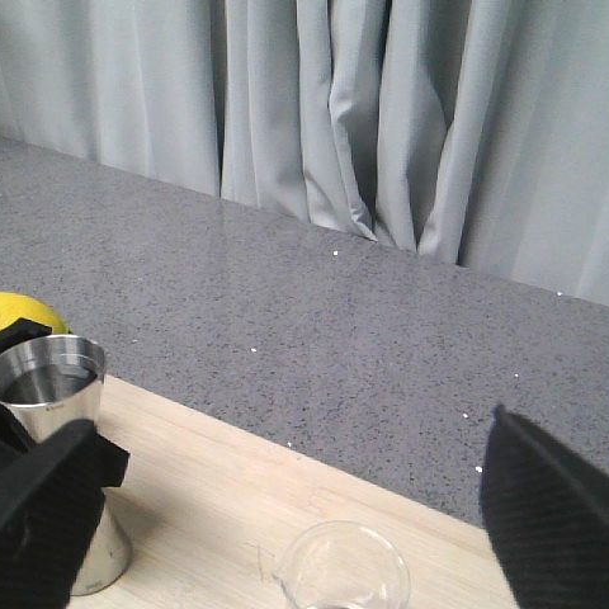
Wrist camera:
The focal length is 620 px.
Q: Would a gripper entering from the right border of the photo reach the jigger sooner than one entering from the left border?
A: no
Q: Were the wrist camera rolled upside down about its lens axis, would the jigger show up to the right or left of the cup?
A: right
